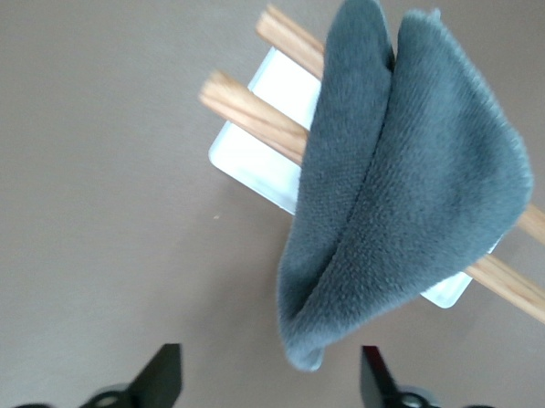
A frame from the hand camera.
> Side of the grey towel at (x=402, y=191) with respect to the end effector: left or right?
Horizontally, the grey towel at (x=402, y=191) is offset from the gripper to the right.
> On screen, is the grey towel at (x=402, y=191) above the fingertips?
Yes.
